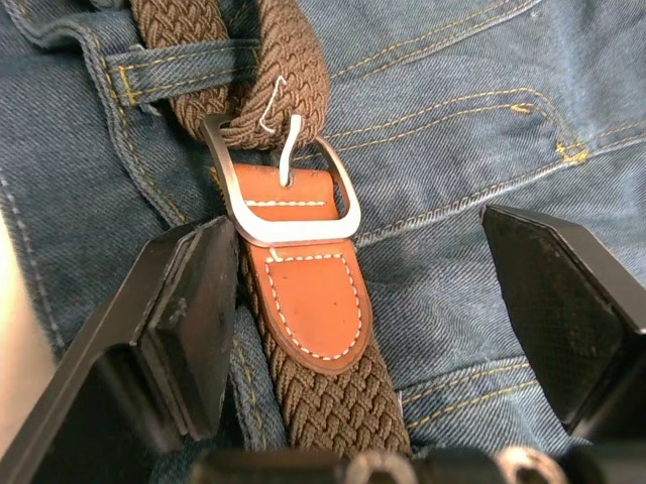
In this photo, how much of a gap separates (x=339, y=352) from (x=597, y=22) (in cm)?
25.1

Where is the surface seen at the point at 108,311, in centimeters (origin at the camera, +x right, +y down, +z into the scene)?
(-3.3, 1.1, 6.1)

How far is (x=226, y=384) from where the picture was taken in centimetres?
8.7

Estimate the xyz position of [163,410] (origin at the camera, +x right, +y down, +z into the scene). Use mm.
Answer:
(-26, 27, 63)

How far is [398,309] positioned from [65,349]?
0.284ft

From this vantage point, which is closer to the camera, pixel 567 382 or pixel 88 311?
pixel 567 382

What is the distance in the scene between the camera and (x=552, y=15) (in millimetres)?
214

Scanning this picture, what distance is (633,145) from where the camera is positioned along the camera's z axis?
0.195 m

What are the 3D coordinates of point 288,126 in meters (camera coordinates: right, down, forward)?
(-0.009, -0.030, 0.103)

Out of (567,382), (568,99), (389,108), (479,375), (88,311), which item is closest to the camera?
(567,382)

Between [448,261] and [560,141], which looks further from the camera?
[560,141]

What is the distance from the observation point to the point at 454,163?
147 mm

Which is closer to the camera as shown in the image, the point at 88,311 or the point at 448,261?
the point at 88,311

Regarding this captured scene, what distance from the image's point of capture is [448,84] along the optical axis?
163 mm

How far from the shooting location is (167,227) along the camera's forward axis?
0.104 metres

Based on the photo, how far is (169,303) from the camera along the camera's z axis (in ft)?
0.198

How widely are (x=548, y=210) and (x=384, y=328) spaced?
95 mm

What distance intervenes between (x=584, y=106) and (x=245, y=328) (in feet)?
0.663

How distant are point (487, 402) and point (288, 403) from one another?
0.208ft

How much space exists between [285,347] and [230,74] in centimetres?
7.6

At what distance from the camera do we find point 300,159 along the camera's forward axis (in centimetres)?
12.2

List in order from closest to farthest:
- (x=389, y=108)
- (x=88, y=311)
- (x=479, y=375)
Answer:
(x=88, y=311)
(x=479, y=375)
(x=389, y=108)

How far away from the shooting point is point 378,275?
123 millimetres
